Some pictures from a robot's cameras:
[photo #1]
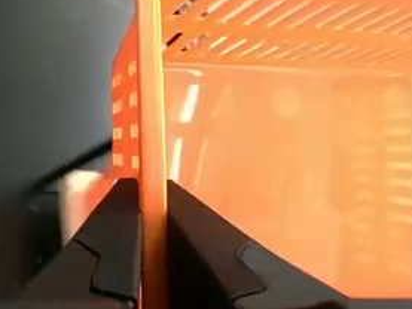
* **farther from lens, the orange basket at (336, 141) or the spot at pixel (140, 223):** The orange basket at (336, 141).
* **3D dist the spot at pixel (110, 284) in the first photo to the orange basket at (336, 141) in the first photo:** 17 cm.
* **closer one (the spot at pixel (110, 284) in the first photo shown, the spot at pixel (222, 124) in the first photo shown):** The spot at pixel (110, 284) in the first photo shown.
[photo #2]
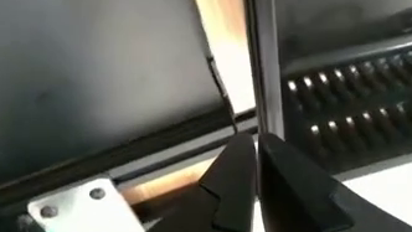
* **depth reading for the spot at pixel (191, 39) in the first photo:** 16 cm.
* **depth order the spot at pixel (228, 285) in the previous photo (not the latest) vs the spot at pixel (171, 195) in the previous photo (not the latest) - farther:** The spot at pixel (171, 195) in the previous photo (not the latest).
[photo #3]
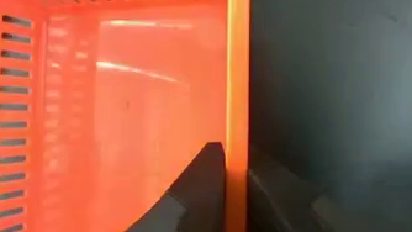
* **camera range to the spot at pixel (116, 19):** 16 cm.
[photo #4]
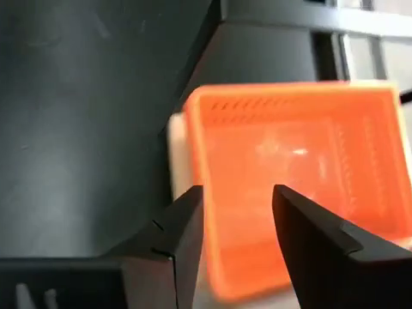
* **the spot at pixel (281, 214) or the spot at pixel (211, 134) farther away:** The spot at pixel (211, 134).
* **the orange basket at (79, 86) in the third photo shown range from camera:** 16 cm.
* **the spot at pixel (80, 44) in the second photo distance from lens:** 21 cm.
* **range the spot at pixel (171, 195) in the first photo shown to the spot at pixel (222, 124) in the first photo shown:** 10 cm.
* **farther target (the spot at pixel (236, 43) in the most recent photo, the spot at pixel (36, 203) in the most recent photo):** The spot at pixel (236, 43) in the most recent photo.
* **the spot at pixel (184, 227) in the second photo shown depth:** 6 cm.
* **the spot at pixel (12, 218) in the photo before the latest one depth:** 16 cm.
